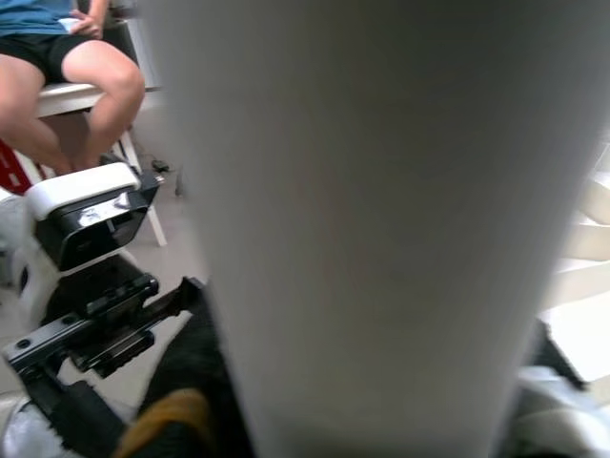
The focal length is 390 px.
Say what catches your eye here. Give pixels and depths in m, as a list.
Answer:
- leg (381, 218): 0.052 m

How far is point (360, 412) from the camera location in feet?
0.229

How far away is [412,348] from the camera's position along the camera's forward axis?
62mm

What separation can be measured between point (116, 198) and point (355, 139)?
0.131 meters

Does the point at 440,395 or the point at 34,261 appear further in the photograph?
the point at 34,261

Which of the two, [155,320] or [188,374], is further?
[155,320]

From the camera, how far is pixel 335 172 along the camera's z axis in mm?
50

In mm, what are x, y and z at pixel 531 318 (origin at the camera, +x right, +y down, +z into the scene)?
(37, 15, 62)

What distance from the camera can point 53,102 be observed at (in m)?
0.903

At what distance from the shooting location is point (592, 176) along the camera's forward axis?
0.052 metres

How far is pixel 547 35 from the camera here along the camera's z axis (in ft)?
0.136

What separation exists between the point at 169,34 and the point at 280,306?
0.041 metres

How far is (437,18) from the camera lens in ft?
0.133

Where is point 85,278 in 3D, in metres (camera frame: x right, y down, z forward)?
(-0.098, 0.024, 0.172)

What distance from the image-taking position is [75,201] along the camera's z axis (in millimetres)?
143

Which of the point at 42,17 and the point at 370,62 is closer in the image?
the point at 370,62

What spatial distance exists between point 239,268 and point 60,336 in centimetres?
14.6

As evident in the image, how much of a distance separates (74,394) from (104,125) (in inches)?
36.59
